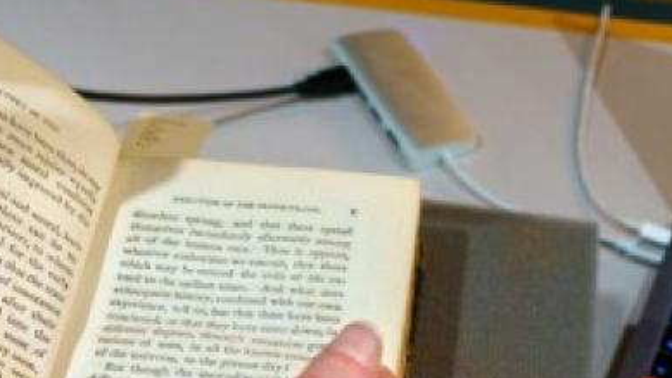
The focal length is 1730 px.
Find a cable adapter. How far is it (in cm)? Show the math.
Pixel: (406, 97)
Edges: (351, 33), (455, 154)
Size in pixels = √((455 − 351)² + (154 − 33)²) = 160 px
Real size ≈ 8.9 cm
Distance = focal length × real size ÷ size in pixels = 1730 × 8.9 ÷ 160 = 96.2 cm
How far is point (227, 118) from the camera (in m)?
0.972
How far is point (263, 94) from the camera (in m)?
0.979
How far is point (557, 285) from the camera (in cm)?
80.1
